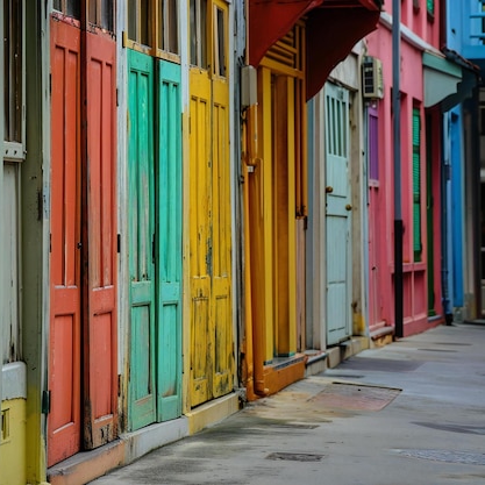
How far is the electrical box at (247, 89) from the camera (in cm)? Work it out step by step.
Edge pixels: (249, 65), (249, 106)
Physical size ≈ 33.7 cm
Size in pixels = 106 - 65 = 41 px
Focal length ≈ 1440 px
Depth = focal length * physical size / size in pixels = 1440 * 33.7 / 41 = 1183.6 cm
